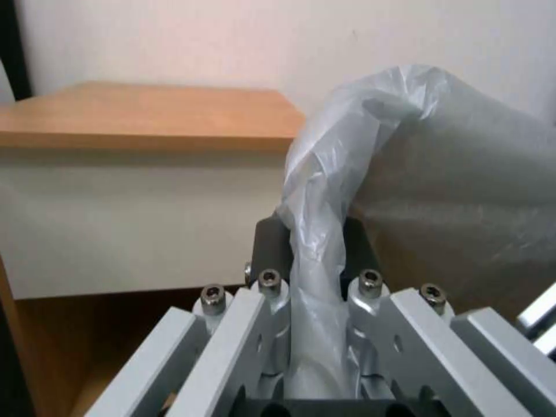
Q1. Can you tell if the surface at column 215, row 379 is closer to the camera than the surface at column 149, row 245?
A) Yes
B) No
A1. A

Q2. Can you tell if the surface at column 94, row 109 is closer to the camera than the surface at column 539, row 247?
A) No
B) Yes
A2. A

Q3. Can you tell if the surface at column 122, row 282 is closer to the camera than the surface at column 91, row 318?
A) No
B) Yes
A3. B

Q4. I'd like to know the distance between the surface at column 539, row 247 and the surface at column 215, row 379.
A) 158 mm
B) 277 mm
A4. A

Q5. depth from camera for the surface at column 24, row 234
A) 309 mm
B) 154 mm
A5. A

